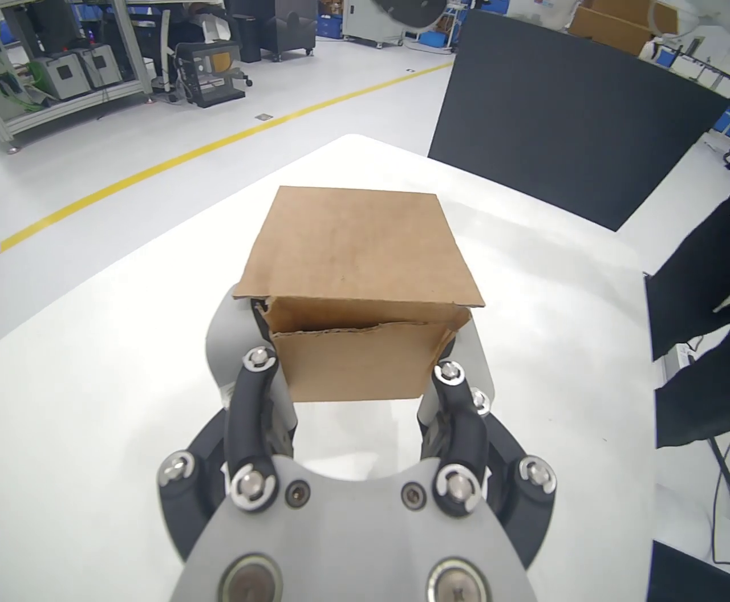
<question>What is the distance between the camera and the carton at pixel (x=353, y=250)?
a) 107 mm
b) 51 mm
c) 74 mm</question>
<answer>a) 107 mm</answer>
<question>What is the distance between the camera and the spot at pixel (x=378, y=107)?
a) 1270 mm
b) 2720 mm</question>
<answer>b) 2720 mm</answer>
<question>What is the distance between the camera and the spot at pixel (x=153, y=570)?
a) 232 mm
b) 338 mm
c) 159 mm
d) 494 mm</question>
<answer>c) 159 mm</answer>
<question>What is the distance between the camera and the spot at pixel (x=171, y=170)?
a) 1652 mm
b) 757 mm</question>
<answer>a) 1652 mm</answer>
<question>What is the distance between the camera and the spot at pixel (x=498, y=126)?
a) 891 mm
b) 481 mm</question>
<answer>a) 891 mm</answer>
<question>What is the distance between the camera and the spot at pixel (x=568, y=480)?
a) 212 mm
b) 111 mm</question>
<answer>a) 212 mm</answer>
